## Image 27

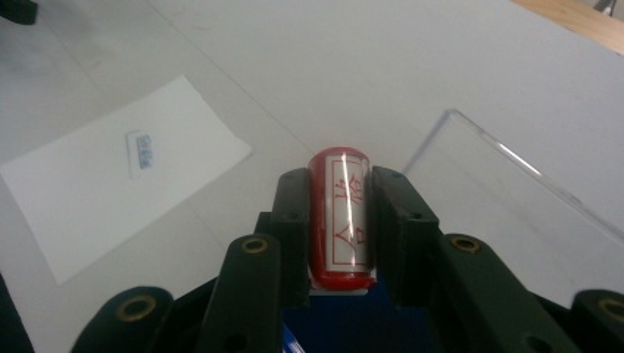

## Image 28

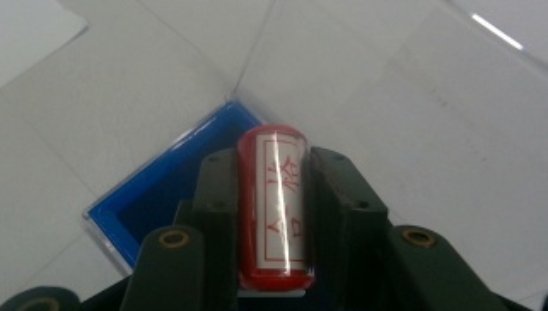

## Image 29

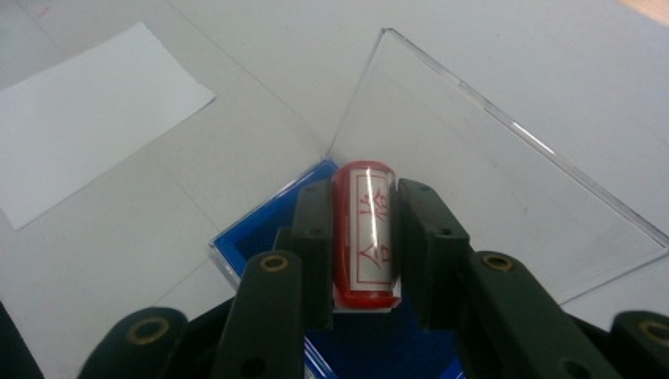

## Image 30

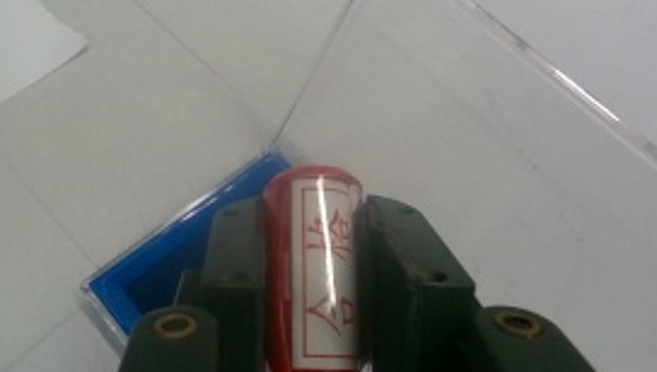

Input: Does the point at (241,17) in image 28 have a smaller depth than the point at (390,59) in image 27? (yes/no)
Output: yes
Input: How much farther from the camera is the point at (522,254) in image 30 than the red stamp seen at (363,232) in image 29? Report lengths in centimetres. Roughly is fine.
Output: 13
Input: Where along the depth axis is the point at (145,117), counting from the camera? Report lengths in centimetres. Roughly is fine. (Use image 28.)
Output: 18
